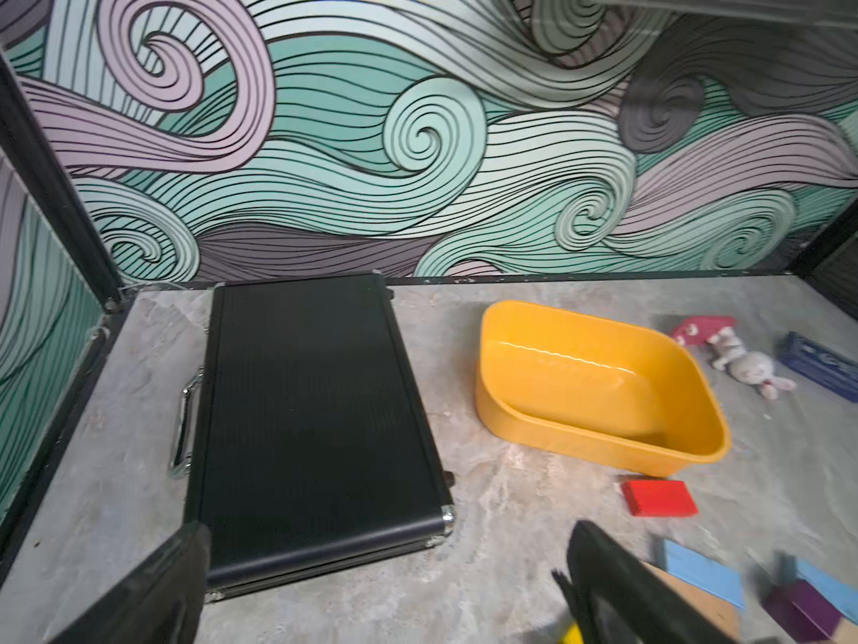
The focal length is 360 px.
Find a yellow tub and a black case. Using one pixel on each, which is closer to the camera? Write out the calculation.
Yellow tub: pixel (589, 387), depth ~ 45.1 cm
Black case: pixel (317, 492), depth ~ 28.4 cm
Compare the depths: 28.4 < 45.1
Closer to the camera: black case
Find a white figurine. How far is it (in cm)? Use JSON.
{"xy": [749, 365], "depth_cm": 46.2}
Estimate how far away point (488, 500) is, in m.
0.356
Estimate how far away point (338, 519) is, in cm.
27.3
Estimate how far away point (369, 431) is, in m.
0.322
